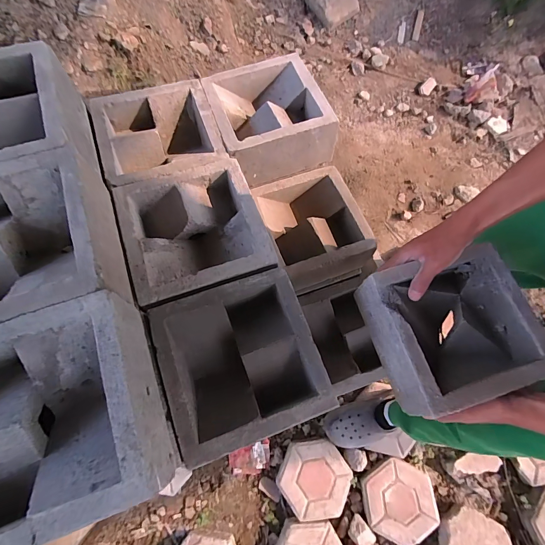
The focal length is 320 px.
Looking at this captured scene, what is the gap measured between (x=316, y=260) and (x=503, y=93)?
5.015 ft

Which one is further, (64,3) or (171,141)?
(64,3)

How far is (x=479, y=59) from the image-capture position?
5.055 ft

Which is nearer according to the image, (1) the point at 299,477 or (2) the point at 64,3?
(1) the point at 299,477

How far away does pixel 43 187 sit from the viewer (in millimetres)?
392

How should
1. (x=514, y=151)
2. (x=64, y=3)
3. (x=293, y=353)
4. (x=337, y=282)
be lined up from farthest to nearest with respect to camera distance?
1. (x=514, y=151)
2. (x=64, y=3)
3. (x=337, y=282)
4. (x=293, y=353)

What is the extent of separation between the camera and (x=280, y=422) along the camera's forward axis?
39.0 centimetres

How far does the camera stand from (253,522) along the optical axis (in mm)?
920

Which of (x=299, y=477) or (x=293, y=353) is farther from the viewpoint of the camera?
(x=299, y=477)

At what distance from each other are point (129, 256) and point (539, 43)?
6.648 feet

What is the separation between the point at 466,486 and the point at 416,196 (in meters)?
1.036

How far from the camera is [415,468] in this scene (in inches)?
37.41

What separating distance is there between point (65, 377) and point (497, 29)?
204.6cm

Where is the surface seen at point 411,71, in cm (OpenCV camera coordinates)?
(67.7, -97.9, 156.1)

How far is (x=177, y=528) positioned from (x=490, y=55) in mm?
2273

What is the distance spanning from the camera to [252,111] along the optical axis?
24.66 inches

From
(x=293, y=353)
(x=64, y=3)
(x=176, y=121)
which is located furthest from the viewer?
(x=64, y=3)

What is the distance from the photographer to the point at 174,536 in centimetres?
88.5

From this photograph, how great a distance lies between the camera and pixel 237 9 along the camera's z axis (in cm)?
145.4

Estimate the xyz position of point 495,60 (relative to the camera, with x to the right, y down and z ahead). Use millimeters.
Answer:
(1057, -1004, 1515)

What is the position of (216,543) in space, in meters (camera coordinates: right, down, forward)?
(-0.151, 0.726, 0.859)

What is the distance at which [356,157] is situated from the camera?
139.5 cm

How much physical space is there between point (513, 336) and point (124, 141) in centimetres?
67.6
